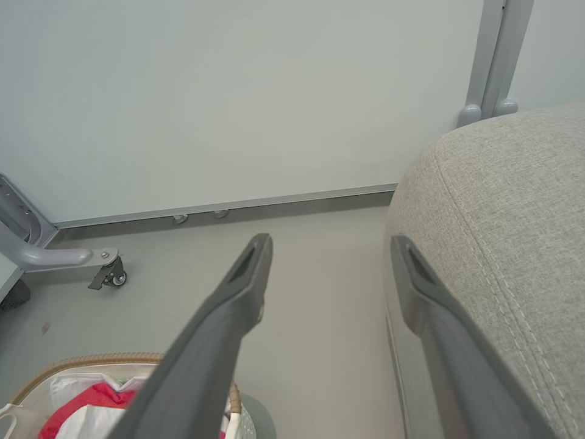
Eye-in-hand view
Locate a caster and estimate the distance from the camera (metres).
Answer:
(113, 277), 0.646m
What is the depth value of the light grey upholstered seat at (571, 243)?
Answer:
0.149m.
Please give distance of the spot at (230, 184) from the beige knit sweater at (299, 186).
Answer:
Not in view.
